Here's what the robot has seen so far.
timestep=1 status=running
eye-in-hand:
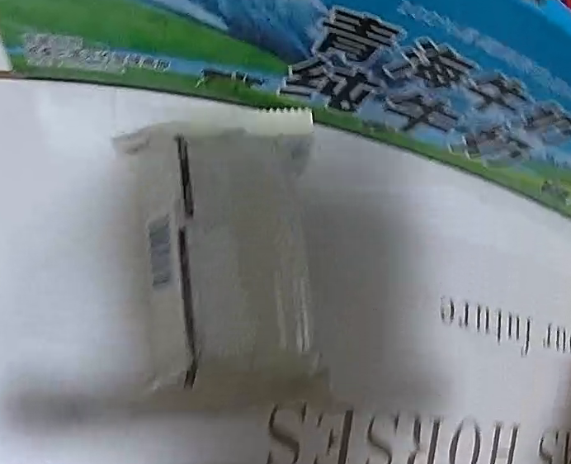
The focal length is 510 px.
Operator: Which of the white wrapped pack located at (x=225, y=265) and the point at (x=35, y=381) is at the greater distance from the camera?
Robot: the white wrapped pack located at (x=225, y=265)
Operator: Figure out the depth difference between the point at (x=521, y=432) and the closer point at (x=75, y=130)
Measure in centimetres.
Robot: 4.1 cm
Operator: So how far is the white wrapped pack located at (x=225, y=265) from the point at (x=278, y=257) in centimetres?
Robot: 2.0 cm
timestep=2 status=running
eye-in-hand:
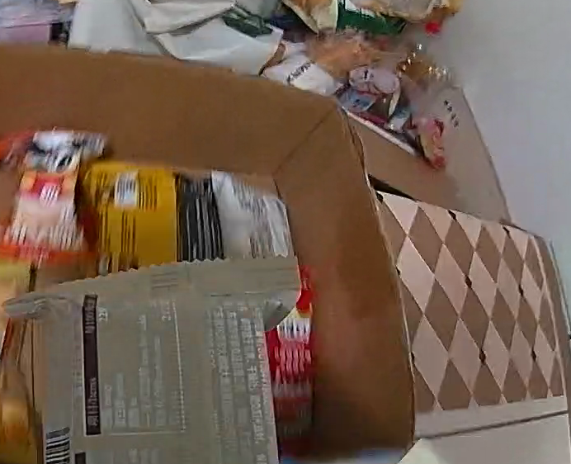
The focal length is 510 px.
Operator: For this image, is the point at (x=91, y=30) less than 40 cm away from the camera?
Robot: no
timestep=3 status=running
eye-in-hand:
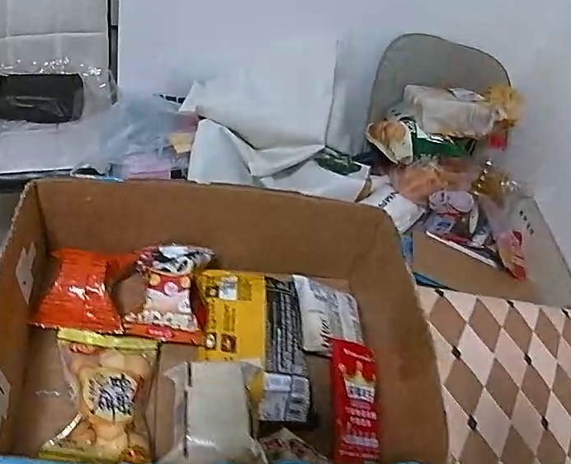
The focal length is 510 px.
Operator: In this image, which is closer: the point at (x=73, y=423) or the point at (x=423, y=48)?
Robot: the point at (x=73, y=423)
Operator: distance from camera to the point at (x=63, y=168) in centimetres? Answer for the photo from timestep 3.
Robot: 94.6 cm
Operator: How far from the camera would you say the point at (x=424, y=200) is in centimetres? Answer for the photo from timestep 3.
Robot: 104.5 cm
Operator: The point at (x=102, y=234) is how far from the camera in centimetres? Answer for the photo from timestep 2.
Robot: 31.0 cm
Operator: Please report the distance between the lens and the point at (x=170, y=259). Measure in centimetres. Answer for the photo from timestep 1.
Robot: 17.3 cm
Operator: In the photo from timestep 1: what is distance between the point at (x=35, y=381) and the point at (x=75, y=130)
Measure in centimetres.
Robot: 9.3 cm
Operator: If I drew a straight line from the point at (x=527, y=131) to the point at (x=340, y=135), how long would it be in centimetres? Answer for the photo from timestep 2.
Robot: 71.0 cm
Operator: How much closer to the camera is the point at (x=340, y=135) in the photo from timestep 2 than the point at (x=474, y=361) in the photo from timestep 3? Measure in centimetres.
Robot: 16.8 cm
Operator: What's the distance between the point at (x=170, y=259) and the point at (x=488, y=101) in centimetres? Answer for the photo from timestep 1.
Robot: 13.0 cm
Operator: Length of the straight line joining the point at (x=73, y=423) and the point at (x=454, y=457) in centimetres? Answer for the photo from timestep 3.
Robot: 35.8 cm
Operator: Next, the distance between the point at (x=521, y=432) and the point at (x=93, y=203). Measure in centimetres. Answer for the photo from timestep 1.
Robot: 21.5 cm
